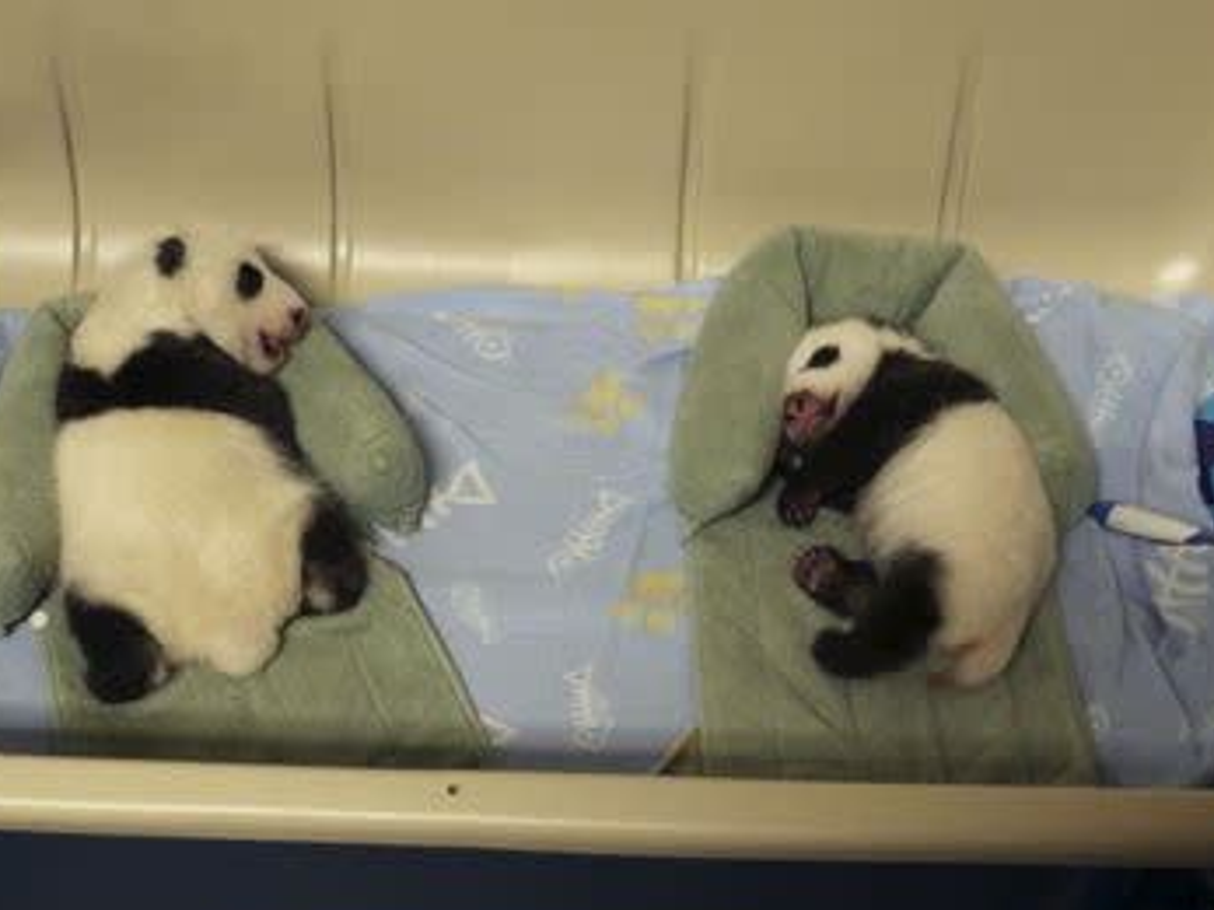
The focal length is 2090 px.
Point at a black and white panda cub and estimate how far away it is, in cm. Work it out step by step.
Pixel: (190, 474)
Endpoints: (187, 236), (194, 659)
Apparent span = sqrt((194 - 187)^2 + (659 - 236)^2) = 423 px
Real span ≈ 28.8 cm
Depth = focal length * real span / apparent span = 2090 * 28.8 / 423 = 142.3 cm
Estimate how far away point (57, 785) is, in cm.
110.7
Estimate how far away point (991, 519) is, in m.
1.400
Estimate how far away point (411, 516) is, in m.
1.557
